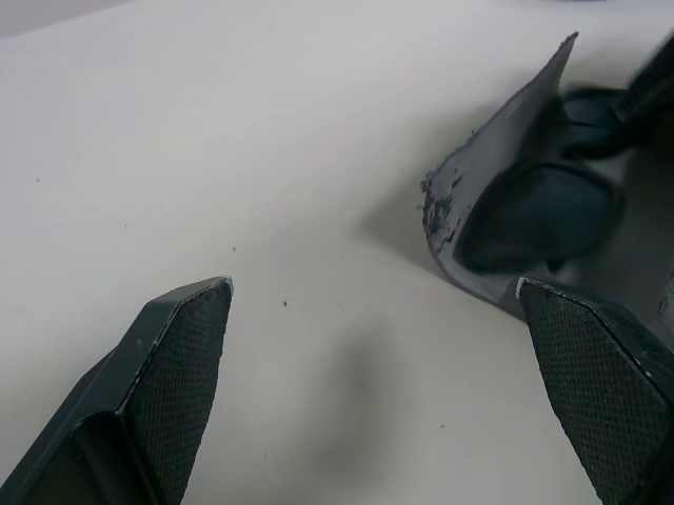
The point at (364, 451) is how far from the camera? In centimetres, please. 13.5 cm
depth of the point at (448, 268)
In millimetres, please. 182 mm
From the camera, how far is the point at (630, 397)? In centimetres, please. 6.3 cm
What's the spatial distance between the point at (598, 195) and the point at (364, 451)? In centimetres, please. 17.1 cm
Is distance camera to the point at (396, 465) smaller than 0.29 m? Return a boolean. true
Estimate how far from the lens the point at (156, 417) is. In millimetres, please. 63 mm
